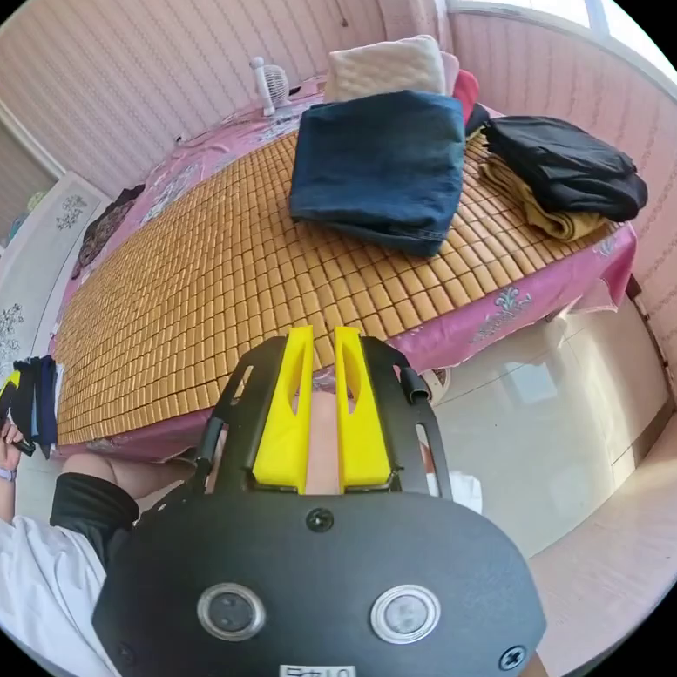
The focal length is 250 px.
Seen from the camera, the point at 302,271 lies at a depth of 39.3 cm.
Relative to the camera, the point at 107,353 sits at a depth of 49.7 cm.
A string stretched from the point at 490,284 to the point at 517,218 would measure 15.7 cm.
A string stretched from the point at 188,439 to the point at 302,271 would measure 42.0 cm.
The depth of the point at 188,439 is 43.6 cm.
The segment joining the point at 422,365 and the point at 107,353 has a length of 78.7 cm.
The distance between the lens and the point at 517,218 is 32.0 cm.
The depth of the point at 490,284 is 30.0 cm.
